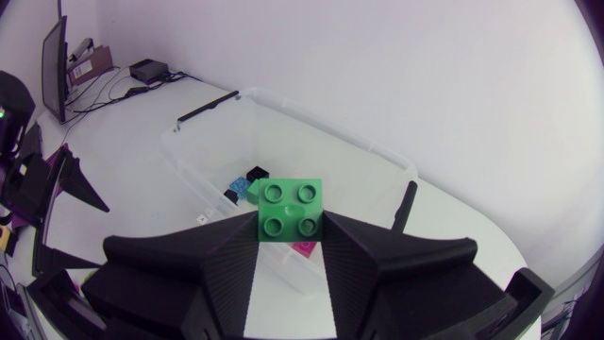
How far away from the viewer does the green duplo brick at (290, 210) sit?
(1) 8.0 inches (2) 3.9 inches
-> 2
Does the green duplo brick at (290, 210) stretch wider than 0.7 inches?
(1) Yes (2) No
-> 1
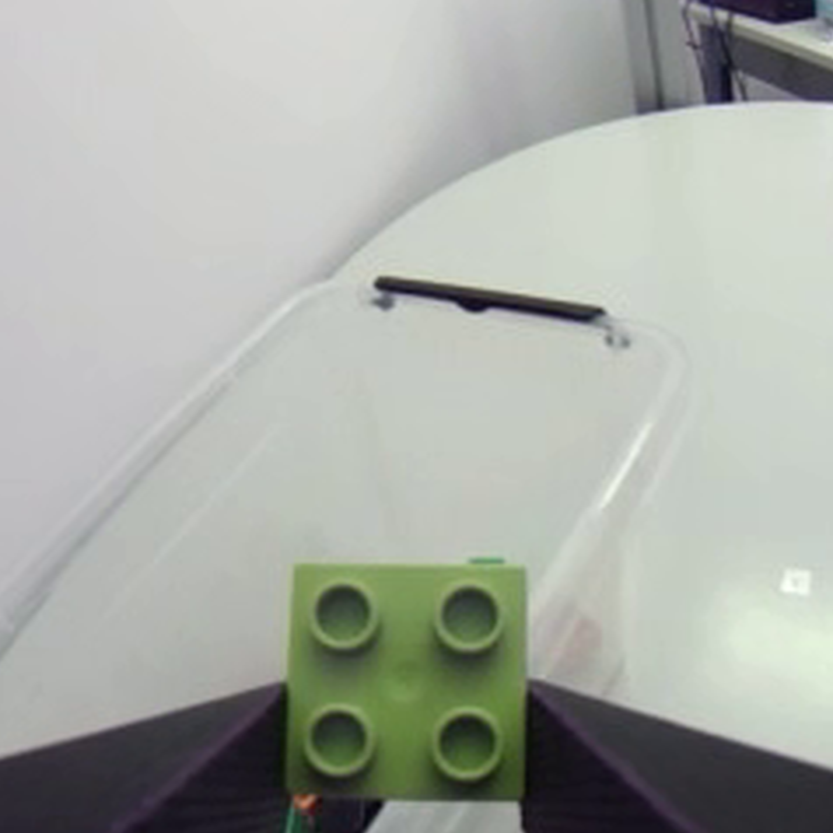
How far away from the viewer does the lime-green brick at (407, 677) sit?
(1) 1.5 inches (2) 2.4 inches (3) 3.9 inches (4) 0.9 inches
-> 3
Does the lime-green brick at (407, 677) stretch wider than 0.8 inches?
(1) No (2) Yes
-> 2
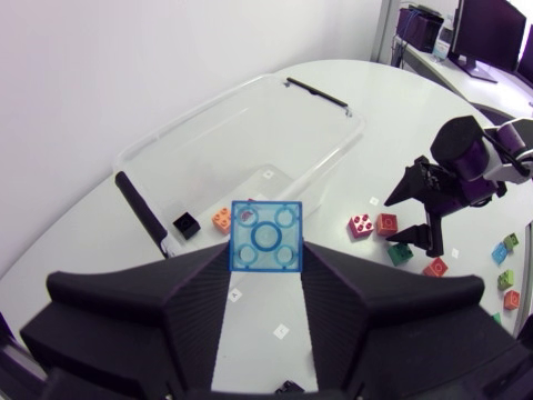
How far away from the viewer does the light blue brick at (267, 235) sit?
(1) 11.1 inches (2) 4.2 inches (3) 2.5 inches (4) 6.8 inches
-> 2
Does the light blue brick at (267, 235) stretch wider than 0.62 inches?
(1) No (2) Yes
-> 2
